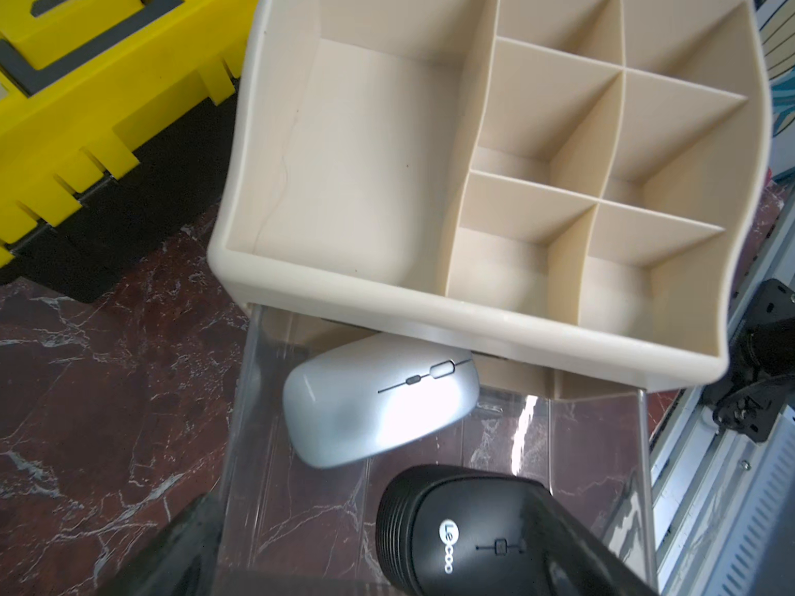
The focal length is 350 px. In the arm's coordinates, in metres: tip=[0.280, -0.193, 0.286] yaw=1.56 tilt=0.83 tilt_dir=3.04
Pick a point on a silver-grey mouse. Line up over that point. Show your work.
Silver-grey mouse: pixel (375, 408)
Going straight down, the gripper lands at: (345, 462)
Gap right in the picture ≈ 0.010 m
Gap up in the picture ≈ 0.031 m
Picture right, in the arm's axes = (cos(yaw), sin(yaw)) = (cos(1.56), sin(1.56)) = (0.011, 1.000)
Picture up, in the arm's axes = (-sin(yaw), cos(yaw)) = (-1.000, 0.011)
Move = gap right × picture right + gap up × picture up = 0.010 × (0.011, 1.000) + 0.031 × (-1.000, 0.011) = (-0.031, 0.010) m
New position = tip + move = (0.280, -0.193) + (-0.031, 0.010) = (0.249, -0.183) m
Distance to move = √((-0.031)² + 0.010²) = 0.033 m
Lined up already (within 0.02 m)? 0.033 ≥ 0.02, so no
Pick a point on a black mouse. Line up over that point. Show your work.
Black mouse: pixel (460, 537)
Going straight down, the gripper lands at: (345, 462)
Gap right in the picture ≈ 0.049 m
Gap up in the picture ≈ -0.024 m
Picture right, in the arm's axes = (cos(yaw), sin(yaw)) = (cos(1.56), sin(1.56)) = (0.011, 1.000)
Picture up, in the arm's axes = (-sin(yaw), cos(yaw)) = (-1.000, 0.011)
Move = gap right × picture right + gap up × picture up = 0.049 × (0.011, 1.000) + (-0.024) × (-1.000, 0.011) = (0.025, 0.049) m
New position = tip + move = (0.280, -0.193) + (0.025, 0.049) = (0.305, -0.144) m
Distance to move = √(0.025² + 0.049²) = 0.055 m
Lined up already (within 0.02 m)? 0.055 ≥ 0.02, so no
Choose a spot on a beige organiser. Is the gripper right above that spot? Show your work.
Beige organiser: pixel (358, 160)
Going straight down, the gripper lands at: (345, 462)
Gap right in the picture ≈ -0.003 m
Gap up in the picture ≈ 0.139 m
Picture right, in the arm's axes = (cos(yaw), sin(yaw)) = (cos(1.56), sin(1.56)) = (0.011, 1.000)
Picture up, in the arm's axes = (-sin(yaw), cos(yaw)) = (-1.000, 0.011)
Move = gap right × picture right + gap up × picture up = -0.003 × (0.011, 1.000) + 0.139 × (-1.000, 0.011) = (-0.139, -0.001) m
New position = tip + move = (0.280, -0.193) + (-0.139, -0.001) = (0.141, -0.194) m
Distance to move = √((-0.139)² + (-0.001)²) = 0.139 m
Lined up (within 0.02 m)? 0.139 ≥ 0.02, so no
